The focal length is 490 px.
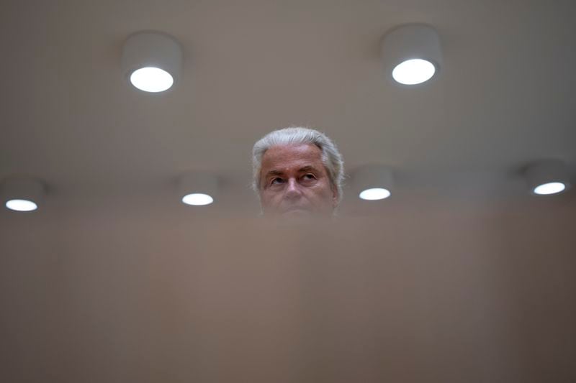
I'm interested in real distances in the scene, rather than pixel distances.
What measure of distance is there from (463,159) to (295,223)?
3.08 m

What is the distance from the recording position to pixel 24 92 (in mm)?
2451

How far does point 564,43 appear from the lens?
2225 millimetres

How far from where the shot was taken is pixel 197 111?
2.63 m

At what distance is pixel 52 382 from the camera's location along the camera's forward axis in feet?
1.16

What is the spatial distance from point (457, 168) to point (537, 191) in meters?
0.53

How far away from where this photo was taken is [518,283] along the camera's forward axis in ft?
1.17

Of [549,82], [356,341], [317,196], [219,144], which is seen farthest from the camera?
[219,144]

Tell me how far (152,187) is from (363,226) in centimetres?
326

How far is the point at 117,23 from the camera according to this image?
6.40 ft

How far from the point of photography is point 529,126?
115 inches

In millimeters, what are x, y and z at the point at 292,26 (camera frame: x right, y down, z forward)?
(19, -682, 2018)

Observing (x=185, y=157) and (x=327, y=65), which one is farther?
(x=185, y=157)

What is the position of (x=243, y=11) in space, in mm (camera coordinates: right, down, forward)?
(-177, -712, 1930)

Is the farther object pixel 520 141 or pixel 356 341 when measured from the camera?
pixel 520 141

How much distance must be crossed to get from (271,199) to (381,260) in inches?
41.2

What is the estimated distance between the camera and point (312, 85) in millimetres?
2445

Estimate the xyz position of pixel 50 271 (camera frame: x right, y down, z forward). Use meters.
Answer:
(-0.17, 0.06, 0.36)

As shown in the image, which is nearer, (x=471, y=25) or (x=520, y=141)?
(x=471, y=25)

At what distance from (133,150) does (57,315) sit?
9.17 feet

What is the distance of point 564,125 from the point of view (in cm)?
291

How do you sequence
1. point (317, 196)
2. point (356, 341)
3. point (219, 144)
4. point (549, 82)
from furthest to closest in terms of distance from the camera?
point (219, 144) > point (549, 82) > point (317, 196) > point (356, 341)

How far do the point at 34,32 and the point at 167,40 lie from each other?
546 millimetres
